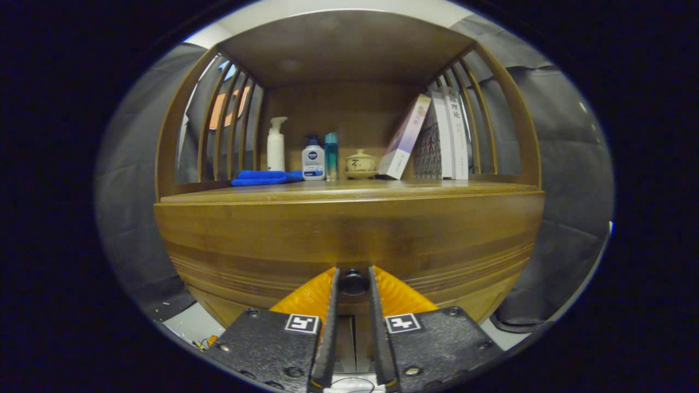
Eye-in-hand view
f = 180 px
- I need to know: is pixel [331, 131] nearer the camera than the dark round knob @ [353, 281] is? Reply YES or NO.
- NO.
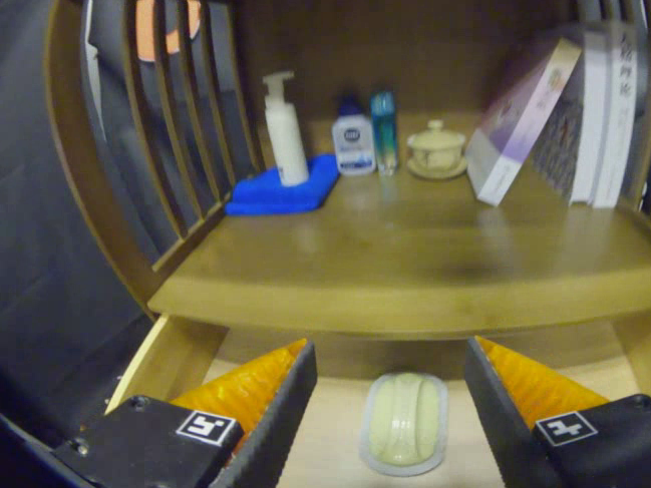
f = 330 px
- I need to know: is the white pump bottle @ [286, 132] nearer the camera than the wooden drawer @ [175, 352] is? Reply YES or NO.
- NO.
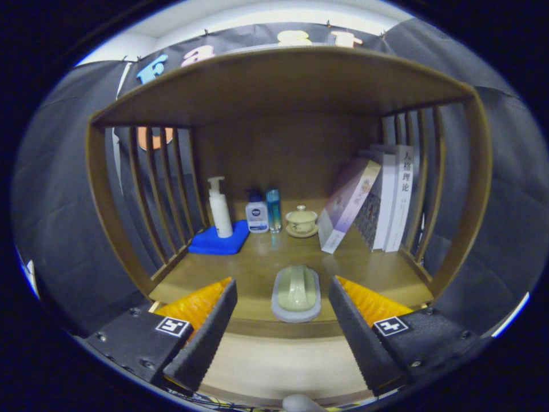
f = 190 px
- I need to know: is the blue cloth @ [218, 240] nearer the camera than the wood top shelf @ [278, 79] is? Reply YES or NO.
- NO.
